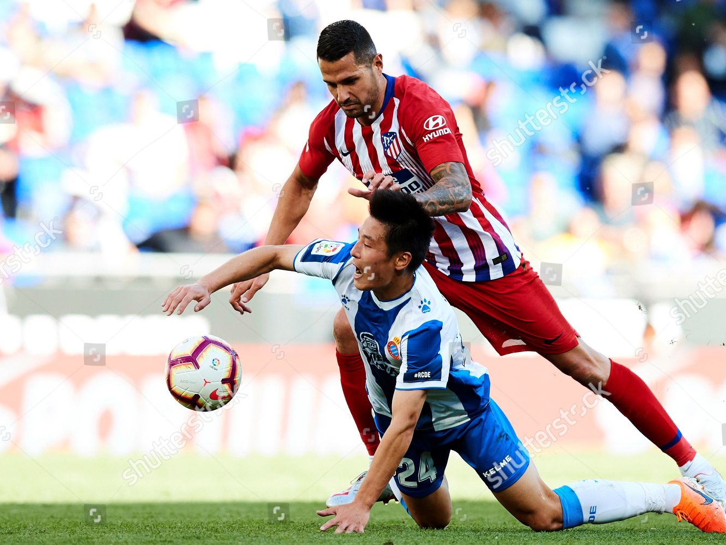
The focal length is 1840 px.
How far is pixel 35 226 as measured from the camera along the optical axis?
18.5 meters

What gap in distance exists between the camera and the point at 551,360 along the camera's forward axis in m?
9.41

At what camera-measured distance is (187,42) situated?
20726 mm

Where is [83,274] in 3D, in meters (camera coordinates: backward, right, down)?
(-16.71, -2.54, 0.02)

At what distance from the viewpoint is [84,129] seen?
763 inches

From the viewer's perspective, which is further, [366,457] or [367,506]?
[366,457]

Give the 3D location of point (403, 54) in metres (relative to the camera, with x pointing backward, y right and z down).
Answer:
(-21.48, 0.48, -2.54)

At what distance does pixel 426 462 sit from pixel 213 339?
135 cm

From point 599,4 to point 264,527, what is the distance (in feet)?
52.0

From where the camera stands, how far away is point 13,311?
53.6 ft

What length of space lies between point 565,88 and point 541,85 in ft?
0.97

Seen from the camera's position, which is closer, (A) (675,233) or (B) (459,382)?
(B) (459,382)

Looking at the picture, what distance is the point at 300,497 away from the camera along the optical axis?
1292cm

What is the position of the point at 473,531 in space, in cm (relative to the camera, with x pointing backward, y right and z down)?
(-858, 51, 120)

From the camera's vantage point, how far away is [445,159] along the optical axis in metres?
8.27

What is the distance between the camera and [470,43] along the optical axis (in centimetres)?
2214

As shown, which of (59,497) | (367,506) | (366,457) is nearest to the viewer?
(367,506)

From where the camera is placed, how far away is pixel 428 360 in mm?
7315

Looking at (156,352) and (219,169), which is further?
(219,169)

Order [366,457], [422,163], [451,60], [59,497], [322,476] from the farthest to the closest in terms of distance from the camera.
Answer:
[451,60], [366,457], [322,476], [59,497], [422,163]

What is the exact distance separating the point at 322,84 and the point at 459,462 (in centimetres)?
500

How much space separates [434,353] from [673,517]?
3751mm

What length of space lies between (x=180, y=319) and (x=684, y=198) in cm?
702
